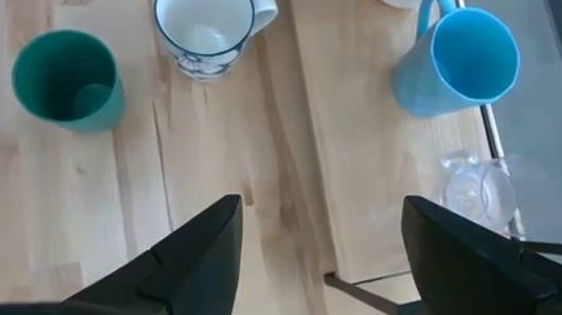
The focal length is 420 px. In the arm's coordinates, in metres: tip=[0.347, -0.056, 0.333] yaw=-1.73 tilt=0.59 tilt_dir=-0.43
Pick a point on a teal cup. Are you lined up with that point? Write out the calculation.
Teal cup: pixel (67, 76)
Going straight down, the gripper lands at: (245, 225)
Gap right in the picture ≈ -0.176 m
Gap up in the picture ≈ 0.137 m
Picture right, in the arm's axes = (cos(yaw), sin(yaw)) = (cos(-1.73), sin(-1.73)) = (-0.159, -0.987)
Picture up, in the arm's axes = (-sin(yaw), cos(yaw)) = (0.987, -0.159)
Move = gap right × picture right + gap up × picture up = -0.176 × (-0.159, -0.987) + 0.137 × (0.987, -0.159) = (0.163, 0.152) m
New position = tip + move = (0.347, -0.056) + (0.163, 0.152) = (0.510, 0.096) m
Length of the move = √(0.163² + 0.152²) = 0.223 m
Lined up (within 0.02 m)? 0.223 ≥ 0.02, so no
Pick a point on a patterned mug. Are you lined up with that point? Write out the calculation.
Patterned mug: pixel (203, 20)
Going straight down, the gripper lands at: (245, 225)
Gap right in the picture ≈ -0.051 m
Gap up in the picture ≈ 0.189 m
Picture right, in the arm's axes = (cos(yaw), sin(yaw)) = (cos(-1.73), sin(-1.73)) = (-0.159, -0.987)
Picture up, in the arm's axes = (-sin(yaw), cos(yaw)) = (0.987, -0.159)
Move = gap right × picture right + gap up × picture up = -0.051 × (-0.159, -0.987) + 0.189 × (0.987, -0.159) = (0.195, 0.020) m
New position = tip + move = (0.347, -0.056) + (0.195, 0.020) = (0.542, -0.036) m
Length of the move = √(0.195² + 0.020²) = 0.196 m
Lined up (within 0.02 m)? 0.196 ≥ 0.02, so no
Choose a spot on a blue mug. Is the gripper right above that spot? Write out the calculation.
Blue mug: pixel (460, 60)
Going straight down, the gripper lands at: (245, 225)
Gap right in the picture ≈ 0.203 m
Gap up in the picture ≈ 0.162 m
Picture right, in the arm's axes = (cos(yaw), sin(yaw)) = (cos(-1.73), sin(-1.73)) = (-0.159, -0.987)
Picture up, in the arm's axes = (-sin(yaw), cos(yaw)) = (0.987, -0.159)
Move = gap right × picture right + gap up × picture up = 0.203 × (-0.159, -0.987) + 0.162 × (0.987, -0.159) = (0.128, -0.226) m
New position = tip + move = (0.347, -0.056) + (0.128, -0.226) = (0.475, -0.282) m
Length of the move = √(0.128² + (-0.226)²) = 0.260 m
Lined up (within 0.02 m)? 0.260 ≥ 0.02, so no
